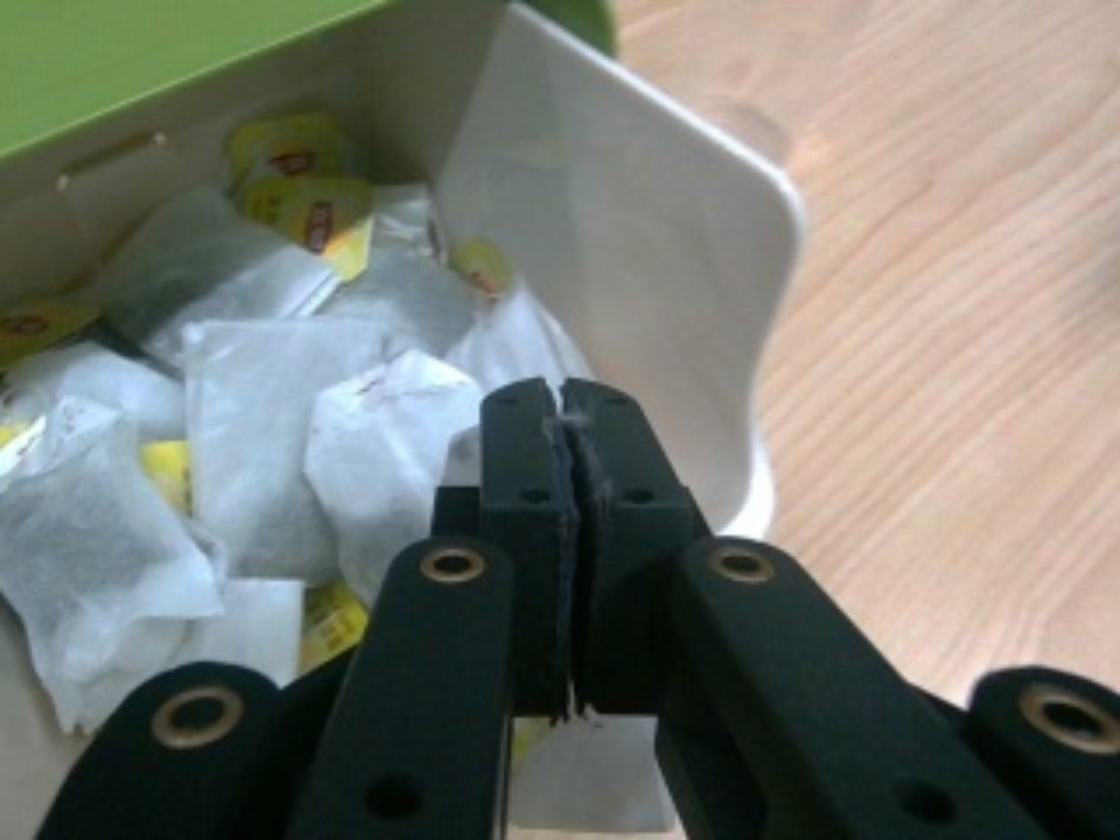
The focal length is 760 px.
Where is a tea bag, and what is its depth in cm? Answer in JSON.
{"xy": [393, 411], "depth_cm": 14.9}
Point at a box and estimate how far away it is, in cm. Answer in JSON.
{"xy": [628, 204], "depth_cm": 13.7}
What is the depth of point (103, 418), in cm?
14.8
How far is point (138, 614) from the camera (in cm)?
13.3
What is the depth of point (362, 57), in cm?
18.5
